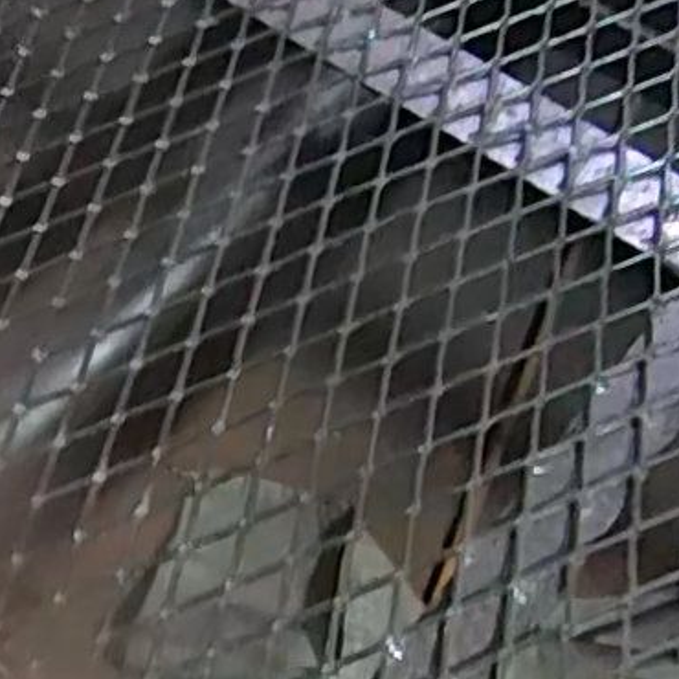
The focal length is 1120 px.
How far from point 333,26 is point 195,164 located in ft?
0.36

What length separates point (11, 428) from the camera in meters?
0.50

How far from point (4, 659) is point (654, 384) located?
303 mm

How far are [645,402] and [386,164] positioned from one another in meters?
0.17

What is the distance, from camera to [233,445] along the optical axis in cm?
49.7

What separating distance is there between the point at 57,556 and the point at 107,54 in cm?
28.0

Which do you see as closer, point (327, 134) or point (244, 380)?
point (244, 380)

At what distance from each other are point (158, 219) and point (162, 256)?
2.4 centimetres

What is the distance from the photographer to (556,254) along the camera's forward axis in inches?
21.44

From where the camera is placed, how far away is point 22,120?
58.1 centimetres

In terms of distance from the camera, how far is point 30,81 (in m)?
0.59

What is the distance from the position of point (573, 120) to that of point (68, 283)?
27.0cm

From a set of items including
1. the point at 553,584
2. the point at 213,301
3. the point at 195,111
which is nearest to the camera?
the point at 553,584

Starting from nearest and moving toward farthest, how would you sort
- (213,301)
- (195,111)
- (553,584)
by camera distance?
1. (553,584)
2. (213,301)
3. (195,111)

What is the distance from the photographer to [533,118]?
1.928 ft

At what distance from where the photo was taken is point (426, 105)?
58.8cm

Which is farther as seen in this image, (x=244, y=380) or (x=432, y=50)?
(x=432, y=50)

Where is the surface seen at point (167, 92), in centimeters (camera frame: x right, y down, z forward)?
(-9.2, -13.2, 59.6)

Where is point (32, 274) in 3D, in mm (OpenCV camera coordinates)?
(-149, -32, 537)

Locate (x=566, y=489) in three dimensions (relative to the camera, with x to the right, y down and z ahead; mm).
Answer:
(96, 63, 487)

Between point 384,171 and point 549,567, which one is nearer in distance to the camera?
point 549,567

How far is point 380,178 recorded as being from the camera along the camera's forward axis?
0.56m

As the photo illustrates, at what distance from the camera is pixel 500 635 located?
1.487 feet
